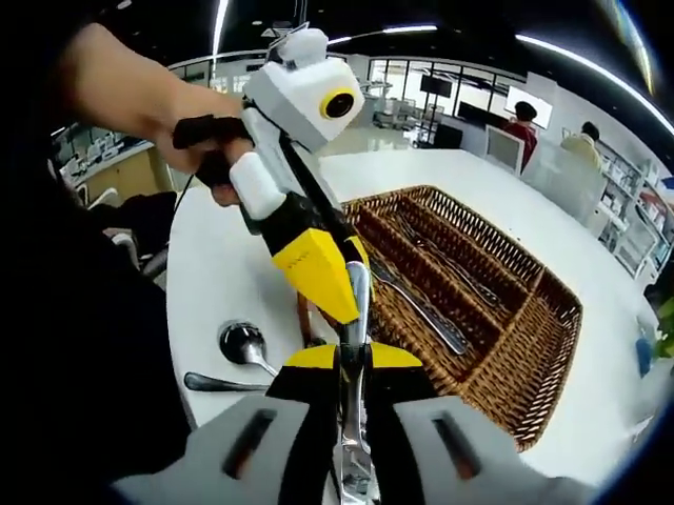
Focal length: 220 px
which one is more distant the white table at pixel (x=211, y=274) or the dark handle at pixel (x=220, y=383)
The white table is the farther one.
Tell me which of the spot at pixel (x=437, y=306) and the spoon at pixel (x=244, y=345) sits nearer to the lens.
Pretty sure it's the spoon at pixel (x=244, y=345).
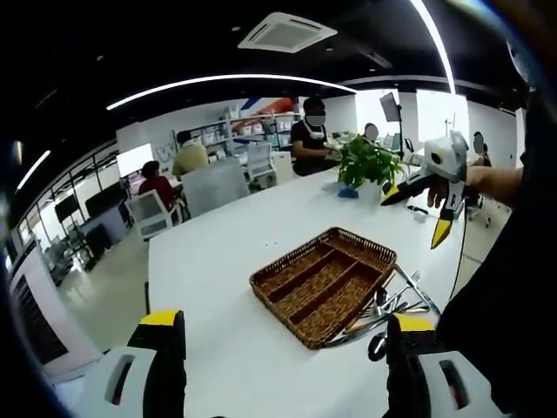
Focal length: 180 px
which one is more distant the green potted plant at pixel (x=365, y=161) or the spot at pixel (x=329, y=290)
The green potted plant at pixel (x=365, y=161) is the farther one.
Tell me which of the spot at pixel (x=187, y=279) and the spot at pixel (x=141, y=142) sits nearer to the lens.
Pretty sure it's the spot at pixel (x=187, y=279).
